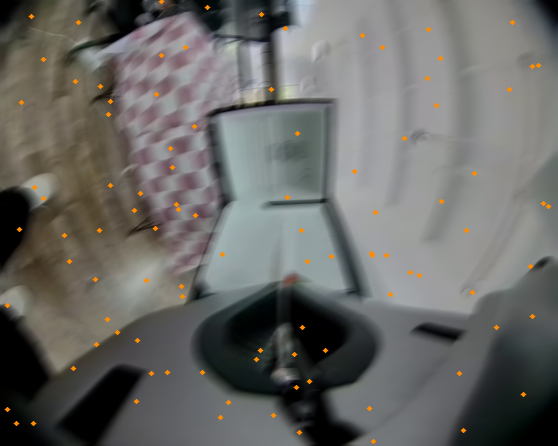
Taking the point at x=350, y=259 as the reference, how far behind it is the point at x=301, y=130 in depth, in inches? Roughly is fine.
10in
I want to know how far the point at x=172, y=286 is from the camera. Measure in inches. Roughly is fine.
44in
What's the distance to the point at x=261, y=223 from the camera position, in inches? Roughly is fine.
21in
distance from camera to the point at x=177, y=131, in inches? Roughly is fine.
15in
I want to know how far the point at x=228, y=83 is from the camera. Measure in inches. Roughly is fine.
24in
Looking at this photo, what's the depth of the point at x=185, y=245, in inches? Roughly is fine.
26in
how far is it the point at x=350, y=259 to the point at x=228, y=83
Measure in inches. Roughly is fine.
41in
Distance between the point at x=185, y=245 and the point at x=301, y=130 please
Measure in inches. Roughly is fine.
32in
